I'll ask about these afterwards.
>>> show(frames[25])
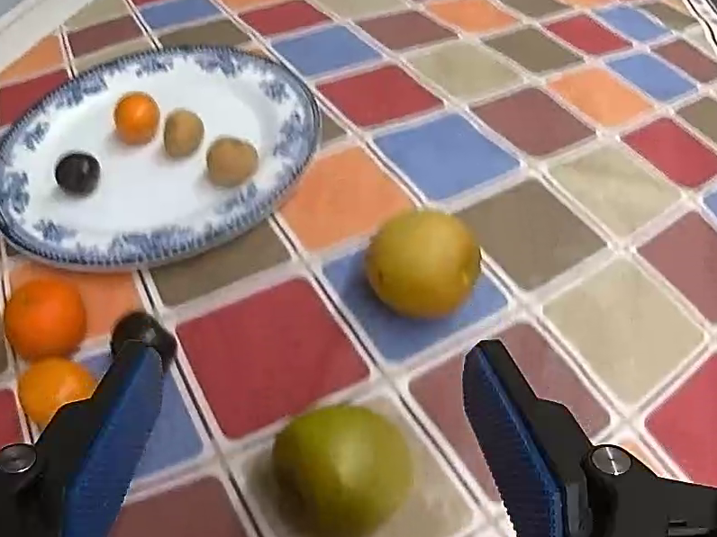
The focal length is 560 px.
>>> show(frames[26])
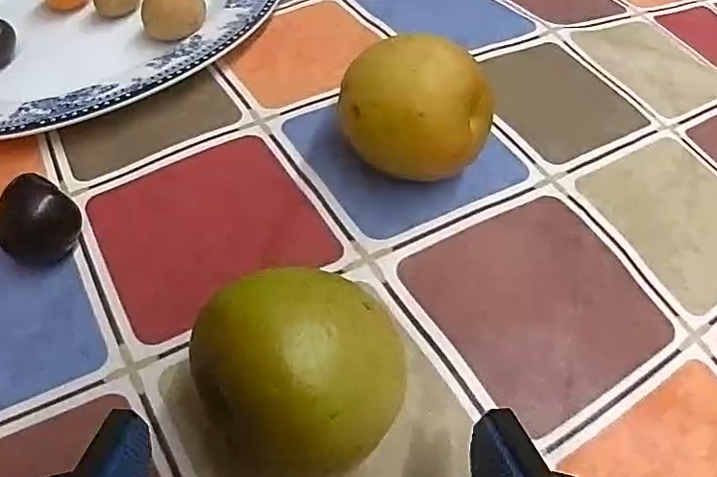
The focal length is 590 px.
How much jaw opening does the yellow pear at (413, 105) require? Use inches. 1.9
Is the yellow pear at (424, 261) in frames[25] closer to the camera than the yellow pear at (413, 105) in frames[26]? No
